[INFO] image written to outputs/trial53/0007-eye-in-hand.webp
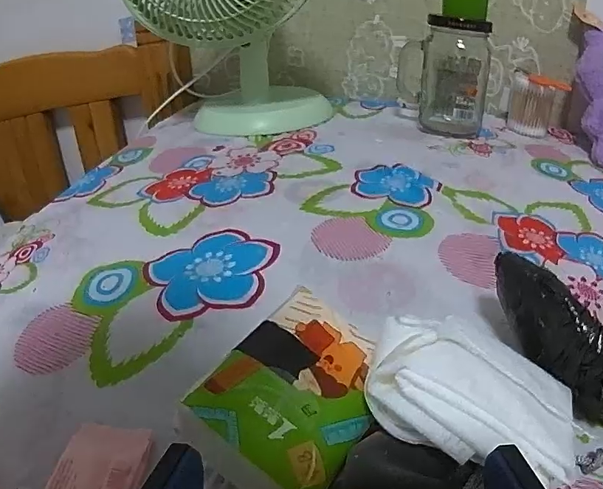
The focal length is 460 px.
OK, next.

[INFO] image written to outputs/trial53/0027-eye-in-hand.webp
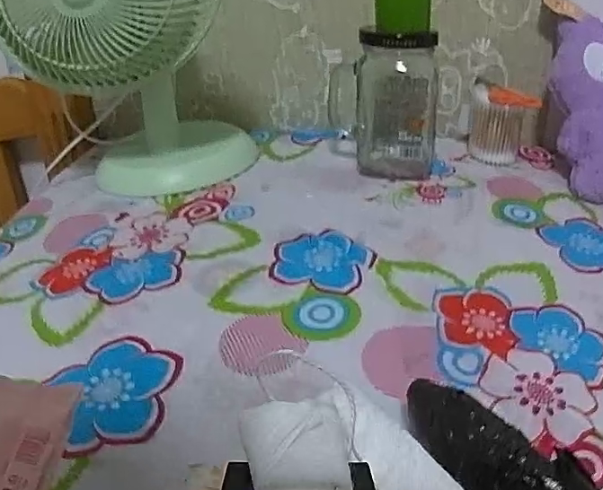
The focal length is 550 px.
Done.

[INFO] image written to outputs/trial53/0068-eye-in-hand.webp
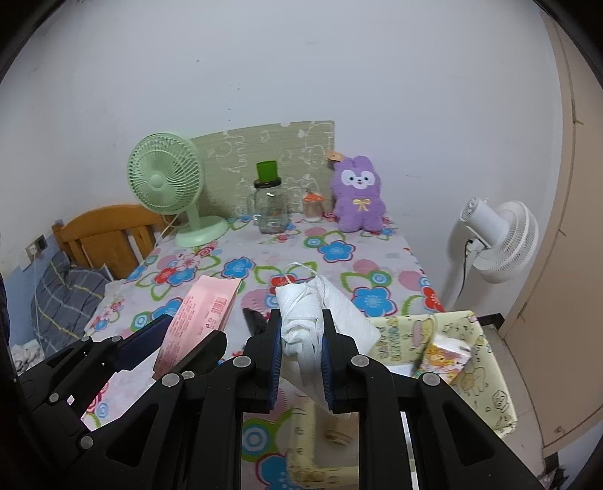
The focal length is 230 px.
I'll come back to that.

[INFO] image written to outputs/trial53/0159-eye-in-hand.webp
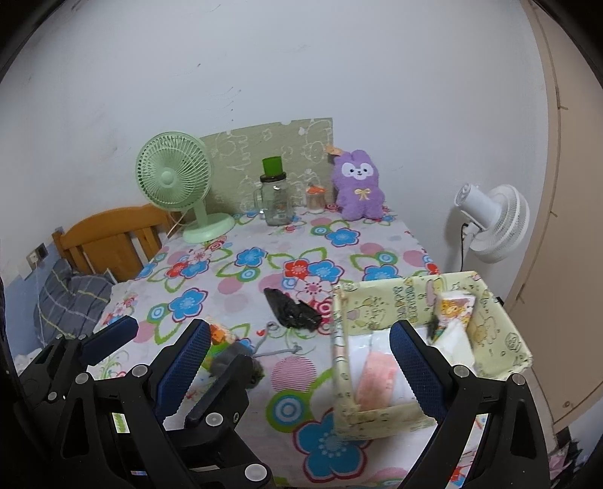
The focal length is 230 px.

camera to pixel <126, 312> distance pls The depth is 39.0 centimetres.
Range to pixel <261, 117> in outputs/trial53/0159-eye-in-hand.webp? Roughly 60.1 centimetres from the viewpoint.
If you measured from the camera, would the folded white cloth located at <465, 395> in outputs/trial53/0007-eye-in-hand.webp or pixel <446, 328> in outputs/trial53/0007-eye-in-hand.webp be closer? The folded white cloth located at <465, 395> in outputs/trial53/0007-eye-in-hand.webp is closer to the camera.
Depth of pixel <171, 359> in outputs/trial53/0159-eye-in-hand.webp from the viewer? The camera is 7.5 centimetres from pixel <171, 359> in outputs/trial53/0159-eye-in-hand.webp.
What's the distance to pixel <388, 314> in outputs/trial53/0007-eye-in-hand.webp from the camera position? About 23.9 centimetres.
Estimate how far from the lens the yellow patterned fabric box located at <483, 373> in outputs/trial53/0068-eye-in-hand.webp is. Estimated at 15.8 centimetres.
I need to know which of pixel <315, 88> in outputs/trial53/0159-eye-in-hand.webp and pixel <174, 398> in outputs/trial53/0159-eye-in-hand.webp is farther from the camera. Probably pixel <315, 88> in outputs/trial53/0159-eye-in-hand.webp.
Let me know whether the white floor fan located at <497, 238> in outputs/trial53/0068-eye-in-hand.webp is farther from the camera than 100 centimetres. No
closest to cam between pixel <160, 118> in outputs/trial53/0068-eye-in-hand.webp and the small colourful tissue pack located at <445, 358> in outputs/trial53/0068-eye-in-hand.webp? I'd say the small colourful tissue pack located at <445, 358> in outputs/trial53/0068-eye-in-hand.webp.
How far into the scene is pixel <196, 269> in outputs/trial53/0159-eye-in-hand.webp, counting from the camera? Estimated at 50.2 centimetres.
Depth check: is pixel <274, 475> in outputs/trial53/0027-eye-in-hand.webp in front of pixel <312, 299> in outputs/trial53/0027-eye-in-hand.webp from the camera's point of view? Yes
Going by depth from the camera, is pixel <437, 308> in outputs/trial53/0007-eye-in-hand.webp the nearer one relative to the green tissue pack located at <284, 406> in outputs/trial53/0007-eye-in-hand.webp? No
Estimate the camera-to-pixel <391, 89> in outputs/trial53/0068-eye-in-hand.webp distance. 49.7 centimetres, roughly.
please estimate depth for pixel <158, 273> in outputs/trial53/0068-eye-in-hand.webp It's 50.2 centimetres away.
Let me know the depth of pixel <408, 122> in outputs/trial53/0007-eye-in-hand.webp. I'd estimate 53.7 centimetres.
